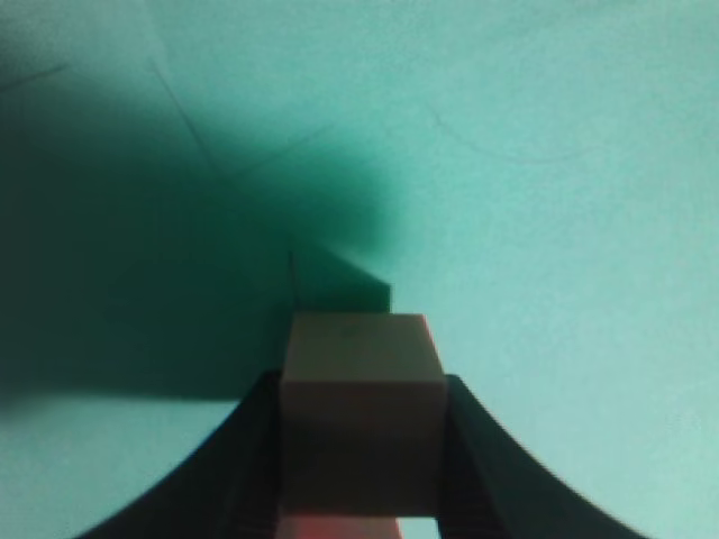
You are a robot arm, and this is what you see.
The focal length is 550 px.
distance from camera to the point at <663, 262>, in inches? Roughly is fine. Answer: 6 inches
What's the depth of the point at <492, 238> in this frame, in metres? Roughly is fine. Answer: 0.14 metres
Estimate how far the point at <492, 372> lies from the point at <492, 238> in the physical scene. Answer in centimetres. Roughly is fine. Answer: 4 centimetres
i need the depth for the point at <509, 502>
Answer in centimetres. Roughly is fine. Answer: 8 centimetres
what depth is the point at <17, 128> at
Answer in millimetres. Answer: 113 millimetres
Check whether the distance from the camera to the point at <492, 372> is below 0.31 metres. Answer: yes
